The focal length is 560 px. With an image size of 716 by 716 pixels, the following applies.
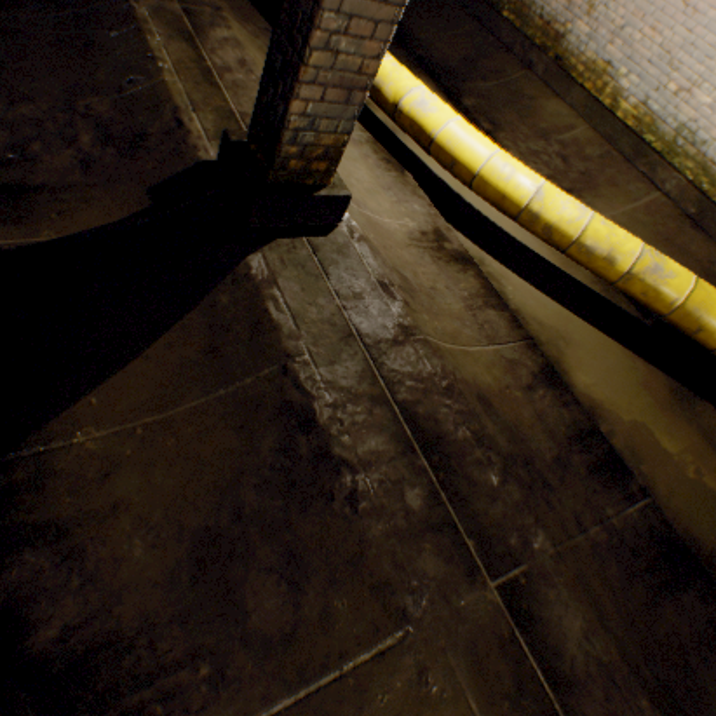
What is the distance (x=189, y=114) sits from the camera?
3.66 m

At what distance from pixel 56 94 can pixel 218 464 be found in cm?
298

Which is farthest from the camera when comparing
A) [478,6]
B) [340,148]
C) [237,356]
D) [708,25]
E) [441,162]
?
[478,6]

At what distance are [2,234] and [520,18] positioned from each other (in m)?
7.11

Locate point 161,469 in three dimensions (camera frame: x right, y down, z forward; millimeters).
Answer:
(-850, 465, 2528)

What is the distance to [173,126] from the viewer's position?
11.8 feet

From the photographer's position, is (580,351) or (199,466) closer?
(199,466)

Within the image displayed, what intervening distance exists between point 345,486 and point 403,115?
355 cm

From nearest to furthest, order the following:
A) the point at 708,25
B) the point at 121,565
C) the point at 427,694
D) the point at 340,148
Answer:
the point at 427,694 → the point at 121,565 → the point at 340,148 → the point at 708,25

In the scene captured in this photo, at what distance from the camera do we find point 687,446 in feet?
13.7

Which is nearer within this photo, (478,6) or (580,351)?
(580,351)

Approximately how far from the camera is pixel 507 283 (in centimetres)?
463

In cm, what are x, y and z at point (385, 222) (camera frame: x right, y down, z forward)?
(21, -106, 419)

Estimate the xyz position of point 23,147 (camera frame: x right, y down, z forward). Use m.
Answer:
(-2.08, -1.33, 3.41)

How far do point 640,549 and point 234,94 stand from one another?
403 centimetres

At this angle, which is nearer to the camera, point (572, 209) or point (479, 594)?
point (479, 594)

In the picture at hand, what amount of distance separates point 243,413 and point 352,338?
0.69 meters

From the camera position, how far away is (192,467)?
255 centimetres

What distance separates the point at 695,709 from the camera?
269 cm

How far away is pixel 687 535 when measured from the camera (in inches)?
144

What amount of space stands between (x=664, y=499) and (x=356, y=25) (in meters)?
3.48

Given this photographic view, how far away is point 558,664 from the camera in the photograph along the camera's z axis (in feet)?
7.65

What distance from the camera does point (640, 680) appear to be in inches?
96.4
